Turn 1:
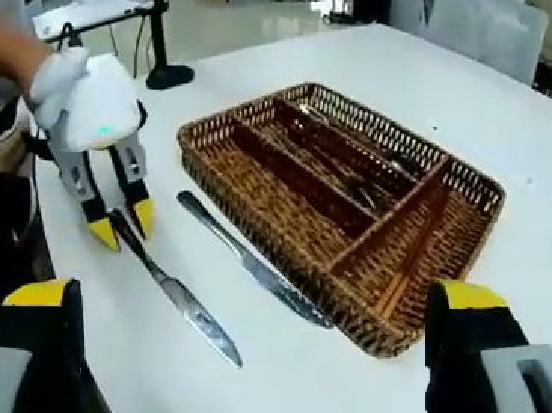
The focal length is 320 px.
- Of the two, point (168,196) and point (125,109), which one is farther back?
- point (168,196)
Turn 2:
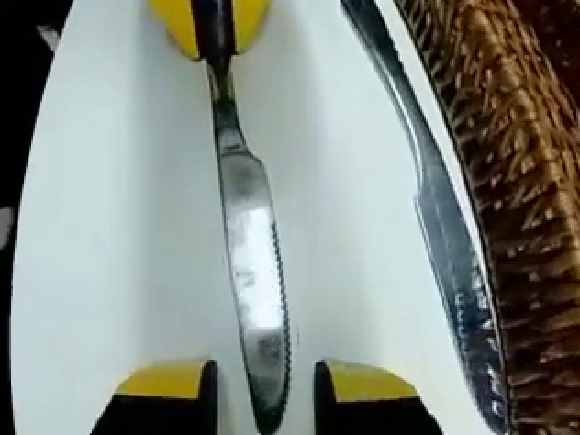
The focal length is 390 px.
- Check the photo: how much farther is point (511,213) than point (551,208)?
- roughly 23 mm
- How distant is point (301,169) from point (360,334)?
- roughly 69 mm
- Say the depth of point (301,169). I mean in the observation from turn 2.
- roughly 156 mm
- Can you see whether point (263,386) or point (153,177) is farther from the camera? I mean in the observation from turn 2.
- point (153,177)
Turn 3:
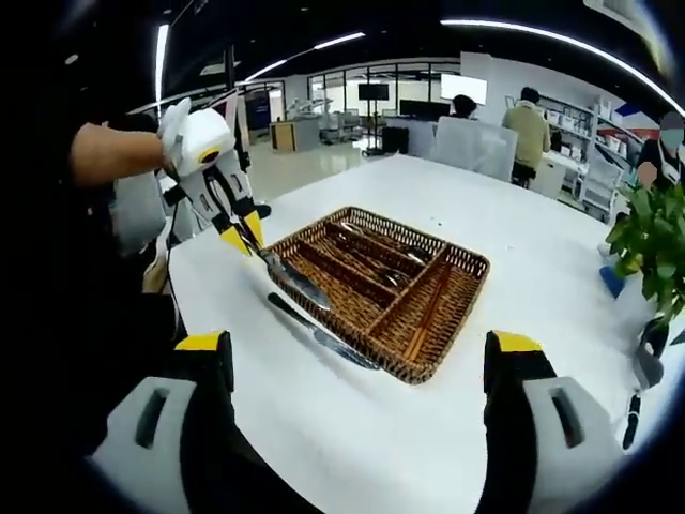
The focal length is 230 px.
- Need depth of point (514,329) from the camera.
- roughly 283 mm
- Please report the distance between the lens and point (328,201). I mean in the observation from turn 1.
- roughly 341 mm
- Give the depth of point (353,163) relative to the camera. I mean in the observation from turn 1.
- roughly 405 mm
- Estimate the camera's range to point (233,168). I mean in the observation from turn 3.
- roughly 245 mm
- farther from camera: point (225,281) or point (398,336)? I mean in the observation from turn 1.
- point (225,281)
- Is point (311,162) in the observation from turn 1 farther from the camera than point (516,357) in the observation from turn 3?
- yes
